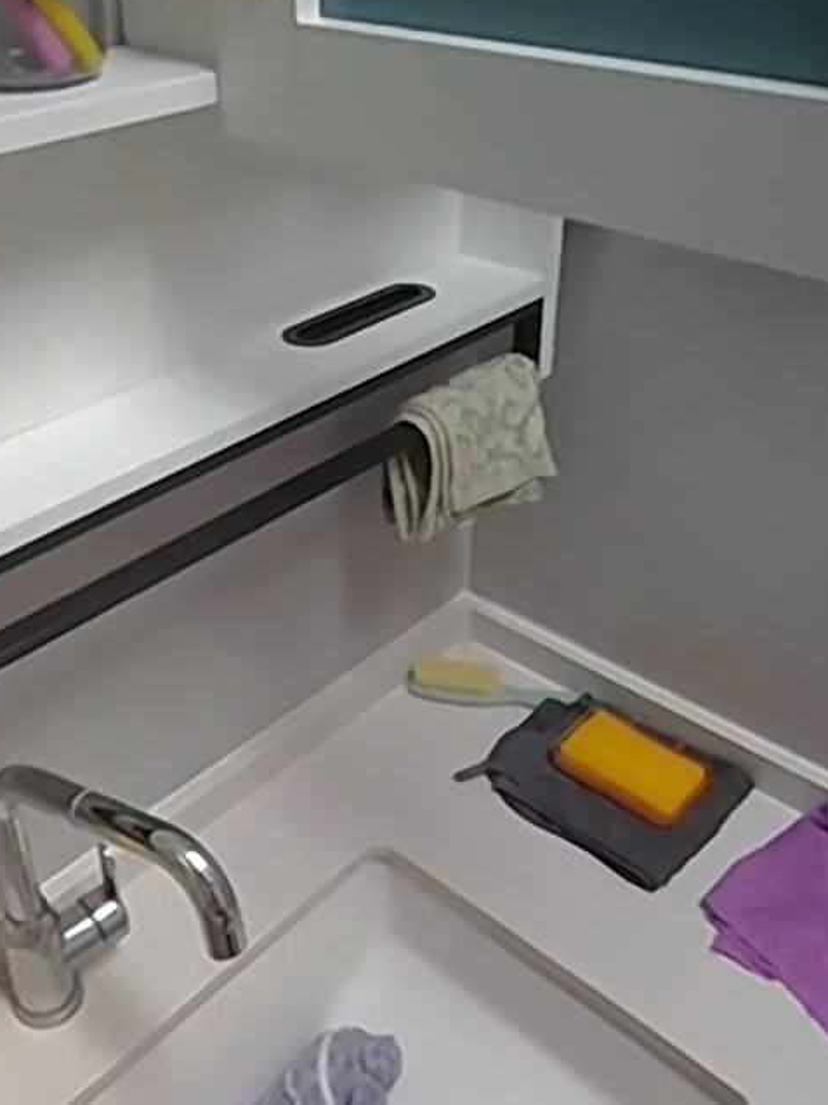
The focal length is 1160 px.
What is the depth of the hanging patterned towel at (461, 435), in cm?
86.7
